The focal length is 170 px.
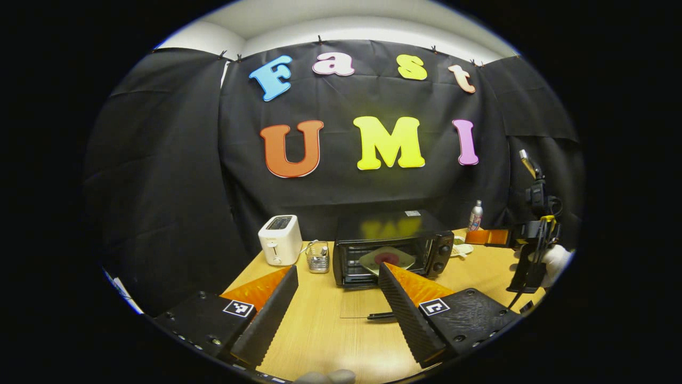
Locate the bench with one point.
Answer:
(330, 330)

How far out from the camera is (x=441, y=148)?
702mm

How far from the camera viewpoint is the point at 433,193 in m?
0.732

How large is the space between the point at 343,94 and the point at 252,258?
3.694 feet

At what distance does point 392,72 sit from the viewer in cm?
65.4

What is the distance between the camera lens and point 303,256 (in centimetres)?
60.9

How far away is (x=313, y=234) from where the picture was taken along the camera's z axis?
790 mm

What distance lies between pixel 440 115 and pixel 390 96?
0.287 m

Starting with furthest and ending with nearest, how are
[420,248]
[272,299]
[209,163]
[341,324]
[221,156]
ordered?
1. [221,156]
2. [209,163]
3. [420,248]
4. [341,324]
5. [272,299]

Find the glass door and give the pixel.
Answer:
(367,305)

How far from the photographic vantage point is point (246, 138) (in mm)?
696

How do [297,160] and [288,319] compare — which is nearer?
[288,319]

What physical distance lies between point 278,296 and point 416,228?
0.409 meters

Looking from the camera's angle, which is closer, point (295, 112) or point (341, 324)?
point (341, 324)

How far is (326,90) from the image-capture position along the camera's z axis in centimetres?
69.0

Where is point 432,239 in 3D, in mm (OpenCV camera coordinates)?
(234, 123, 369)

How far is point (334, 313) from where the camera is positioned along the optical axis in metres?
0.333

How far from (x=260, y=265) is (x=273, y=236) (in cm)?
16.3

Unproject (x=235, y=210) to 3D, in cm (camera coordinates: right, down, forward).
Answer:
(-54.7, 8.6, 77.8)

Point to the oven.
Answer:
(391, 248)
